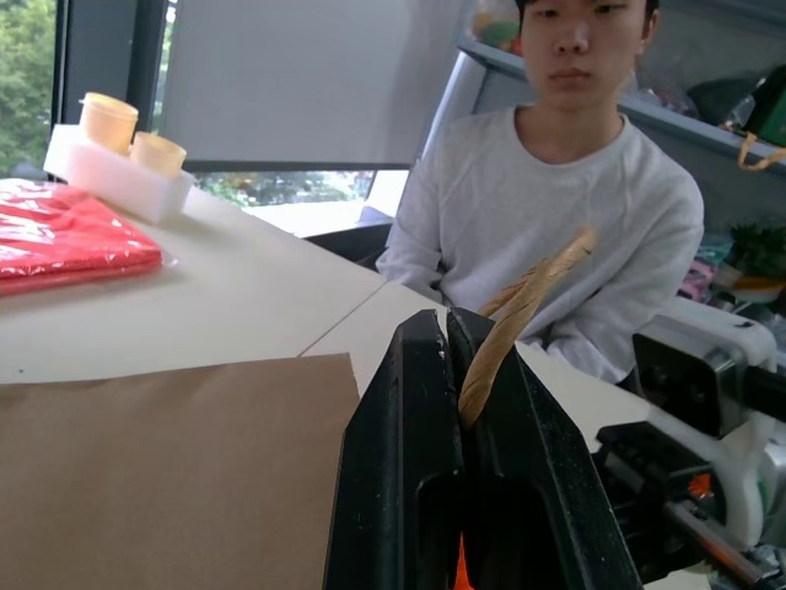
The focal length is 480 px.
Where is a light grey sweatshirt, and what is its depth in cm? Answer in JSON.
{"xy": [486, 209], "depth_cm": 81.3}
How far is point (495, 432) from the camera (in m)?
0.060
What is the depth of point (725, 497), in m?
0.192
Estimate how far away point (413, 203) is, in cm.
90.7
